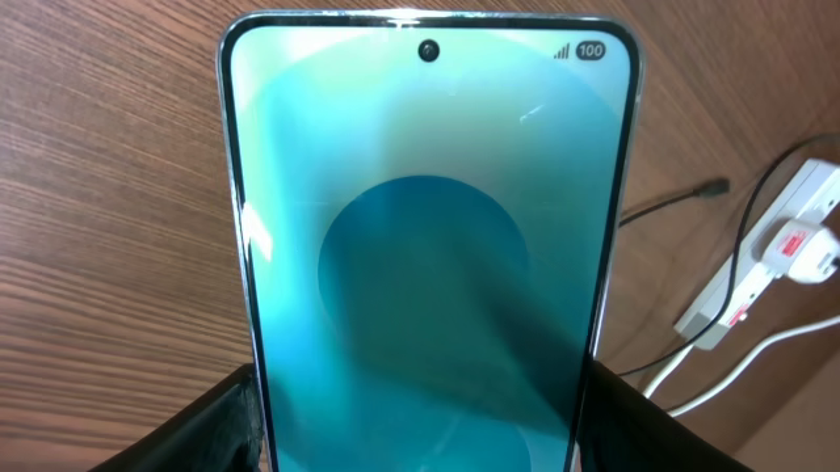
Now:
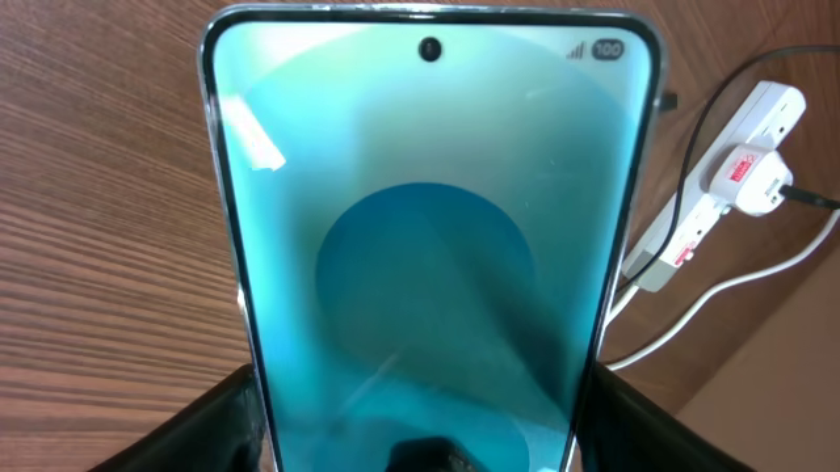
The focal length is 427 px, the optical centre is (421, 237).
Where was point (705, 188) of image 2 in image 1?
[757, 257]
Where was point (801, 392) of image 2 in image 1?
out of view
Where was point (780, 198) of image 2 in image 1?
[832, 269]
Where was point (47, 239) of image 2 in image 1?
[222, 334]
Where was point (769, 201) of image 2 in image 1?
[822, 272]
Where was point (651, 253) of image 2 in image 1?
[707, 317]
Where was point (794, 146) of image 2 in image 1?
out of view
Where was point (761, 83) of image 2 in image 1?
[809, 161]
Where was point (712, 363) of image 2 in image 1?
[766, 410]
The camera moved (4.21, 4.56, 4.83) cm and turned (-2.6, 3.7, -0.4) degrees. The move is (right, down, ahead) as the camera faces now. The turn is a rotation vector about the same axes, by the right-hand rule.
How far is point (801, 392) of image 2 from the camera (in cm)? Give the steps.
In image 1: out of view, so can't triangulate
Estimated depth ≈ 59.1 cm
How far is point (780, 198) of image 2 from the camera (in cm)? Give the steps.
In image 1: (832, 269)
Lens distortion: small
Without the rotation = (832, 269) rotated by (2.6, -3.7, 0.4) degrees = (781, 251)
Shift in y = 251 - 198 = 53 px
Pixels from centre = 251 - 237 = 14 px
Depth = (focal length × move down - pixels from centre × move ahead) / shift = (427 × 4.56 - 14 × 4.83) / 53 = (1947.12 - 67.62) / 53 = 1879.5 / 53 = 35.5 cm
